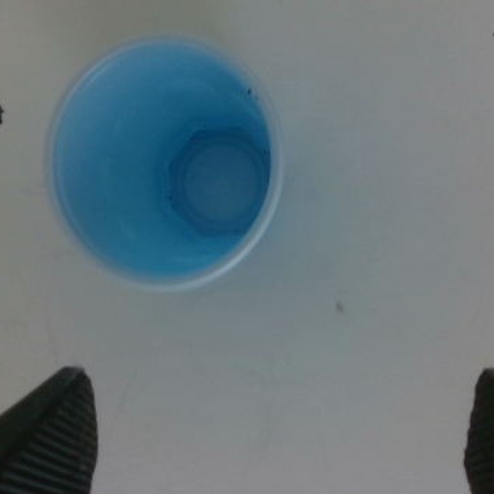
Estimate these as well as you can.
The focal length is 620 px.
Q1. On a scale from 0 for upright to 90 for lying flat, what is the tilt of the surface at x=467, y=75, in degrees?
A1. 90

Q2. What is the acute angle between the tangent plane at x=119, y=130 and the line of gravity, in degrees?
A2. 5

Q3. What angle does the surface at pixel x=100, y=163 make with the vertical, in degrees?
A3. 5

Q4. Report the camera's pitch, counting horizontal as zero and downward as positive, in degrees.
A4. 79

